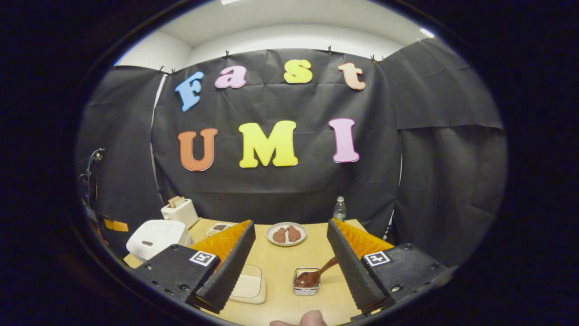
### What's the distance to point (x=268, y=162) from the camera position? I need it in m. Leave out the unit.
0.88

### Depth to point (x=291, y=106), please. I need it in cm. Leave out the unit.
88

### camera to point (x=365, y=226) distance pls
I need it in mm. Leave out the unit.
890

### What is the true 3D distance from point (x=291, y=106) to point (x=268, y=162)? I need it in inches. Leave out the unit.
17

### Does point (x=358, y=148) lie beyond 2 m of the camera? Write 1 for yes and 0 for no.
0

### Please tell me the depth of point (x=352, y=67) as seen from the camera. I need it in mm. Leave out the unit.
877

